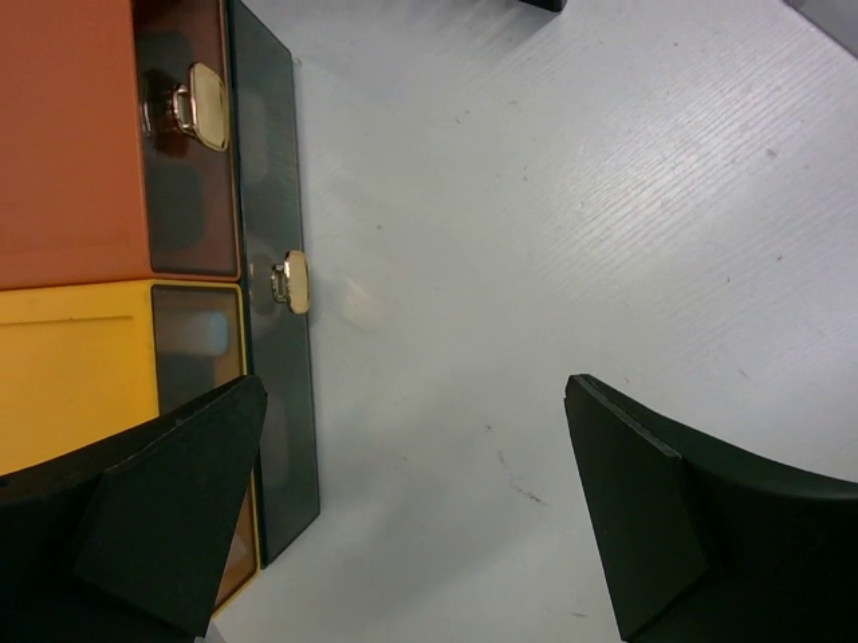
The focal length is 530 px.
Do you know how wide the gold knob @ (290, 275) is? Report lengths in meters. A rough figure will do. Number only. 0.02
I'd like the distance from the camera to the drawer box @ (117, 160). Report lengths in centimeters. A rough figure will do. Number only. 22
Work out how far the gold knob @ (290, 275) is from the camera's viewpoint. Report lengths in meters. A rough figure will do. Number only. 0.31
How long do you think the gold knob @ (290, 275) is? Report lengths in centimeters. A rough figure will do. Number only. 4
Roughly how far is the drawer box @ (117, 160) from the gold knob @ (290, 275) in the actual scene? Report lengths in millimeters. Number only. 112
